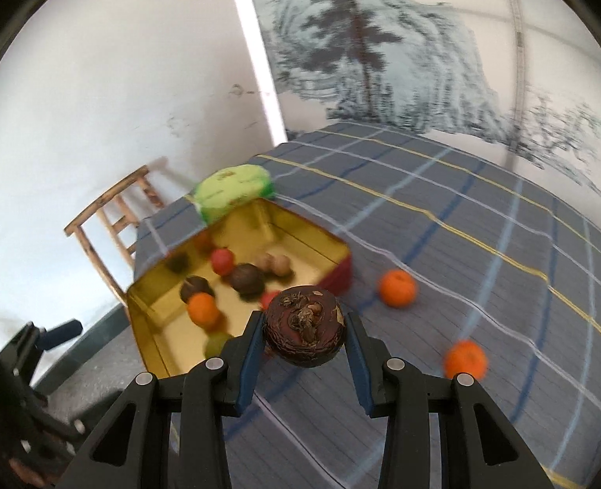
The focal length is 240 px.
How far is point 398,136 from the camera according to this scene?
0.584 m

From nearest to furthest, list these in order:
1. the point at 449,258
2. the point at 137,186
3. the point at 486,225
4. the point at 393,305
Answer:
1. the point at 393,305
2. the point at 449,258
3. the point at 486,225
4. the point at 137,186

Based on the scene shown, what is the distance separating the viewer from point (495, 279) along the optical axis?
0.224m

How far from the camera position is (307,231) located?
0.970 ft

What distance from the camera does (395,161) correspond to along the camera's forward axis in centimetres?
46.9

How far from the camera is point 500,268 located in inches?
9.13

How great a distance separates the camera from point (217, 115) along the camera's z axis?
0.940 m

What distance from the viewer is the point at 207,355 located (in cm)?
19.9

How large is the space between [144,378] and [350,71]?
913mm

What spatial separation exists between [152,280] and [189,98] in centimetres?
90.9

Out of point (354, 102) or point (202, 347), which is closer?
point (202, 347)

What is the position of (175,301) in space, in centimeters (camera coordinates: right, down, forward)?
(-16.9, 7.6, 29.0)

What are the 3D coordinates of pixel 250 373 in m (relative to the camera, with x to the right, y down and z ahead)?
(-0.019, 0.047, 0.079)

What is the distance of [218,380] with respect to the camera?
0.069m

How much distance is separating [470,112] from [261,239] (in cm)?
66.7

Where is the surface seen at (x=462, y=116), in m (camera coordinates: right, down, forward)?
(0.464, -0.378, 0.510)

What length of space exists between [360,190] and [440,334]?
10.82 inches

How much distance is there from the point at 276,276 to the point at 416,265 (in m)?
0.171

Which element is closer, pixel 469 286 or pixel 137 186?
pixel 469 286

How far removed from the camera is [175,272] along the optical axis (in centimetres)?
29.8

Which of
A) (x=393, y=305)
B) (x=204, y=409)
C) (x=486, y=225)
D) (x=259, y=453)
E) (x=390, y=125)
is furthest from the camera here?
(x=390, y=125)

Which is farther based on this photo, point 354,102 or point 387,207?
point 354,102

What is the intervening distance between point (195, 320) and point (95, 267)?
71.9 centimetres
